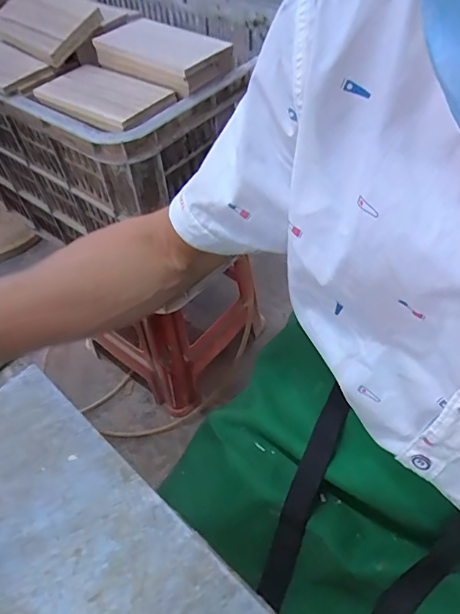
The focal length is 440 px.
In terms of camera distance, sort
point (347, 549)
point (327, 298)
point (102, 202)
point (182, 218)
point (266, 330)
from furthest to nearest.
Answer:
1. point (266, 330)
2. point (102, 202)
3. point (347, 549)
4. point (182, 218)
5. point (327, 298)

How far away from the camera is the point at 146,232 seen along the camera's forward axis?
14.33 inches

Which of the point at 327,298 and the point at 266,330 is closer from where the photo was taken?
the point at 327,298

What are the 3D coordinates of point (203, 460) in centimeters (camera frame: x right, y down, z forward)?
(-2.8, 16.1, 46.5)

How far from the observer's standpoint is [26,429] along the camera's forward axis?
1.313 ft

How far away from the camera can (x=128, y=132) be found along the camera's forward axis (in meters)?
0.470

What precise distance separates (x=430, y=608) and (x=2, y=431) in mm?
388

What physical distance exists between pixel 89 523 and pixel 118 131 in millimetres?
375

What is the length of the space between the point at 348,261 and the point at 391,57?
105 millimetres

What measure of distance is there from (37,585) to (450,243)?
35.9 cm

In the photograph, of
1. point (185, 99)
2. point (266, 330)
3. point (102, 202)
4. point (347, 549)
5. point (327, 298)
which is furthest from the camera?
point (266, 330)

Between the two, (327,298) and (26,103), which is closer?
(327,298)

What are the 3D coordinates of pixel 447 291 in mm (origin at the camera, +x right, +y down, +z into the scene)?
(108, -8, 221)

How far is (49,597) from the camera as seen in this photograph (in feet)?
1.050

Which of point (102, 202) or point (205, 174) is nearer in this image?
point (205, 174)

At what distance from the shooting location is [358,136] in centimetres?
23.5

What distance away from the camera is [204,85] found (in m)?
0.526

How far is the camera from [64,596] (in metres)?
0.320

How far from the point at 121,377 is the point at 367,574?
89.0 centimetres

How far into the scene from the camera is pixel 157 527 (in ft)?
1.132

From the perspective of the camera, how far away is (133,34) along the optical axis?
22.36 inches

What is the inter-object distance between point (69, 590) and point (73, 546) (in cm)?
2.9

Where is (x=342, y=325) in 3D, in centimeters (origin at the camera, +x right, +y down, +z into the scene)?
(7.9, 1.3, 31.0)
